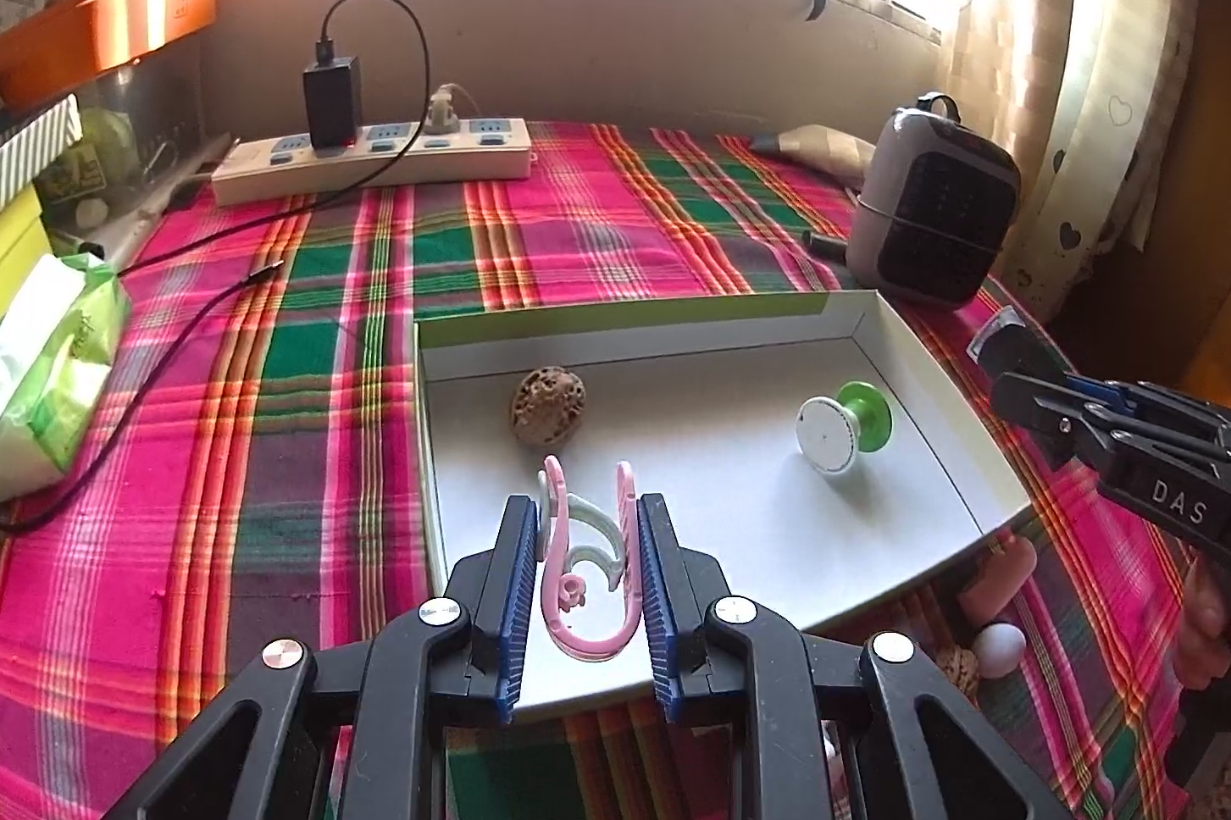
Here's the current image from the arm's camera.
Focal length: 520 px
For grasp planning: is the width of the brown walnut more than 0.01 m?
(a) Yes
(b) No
a
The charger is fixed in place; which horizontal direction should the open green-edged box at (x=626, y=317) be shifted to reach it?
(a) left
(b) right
a
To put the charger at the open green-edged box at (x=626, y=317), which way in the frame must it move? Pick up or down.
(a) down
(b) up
a
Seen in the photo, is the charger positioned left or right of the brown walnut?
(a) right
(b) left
b
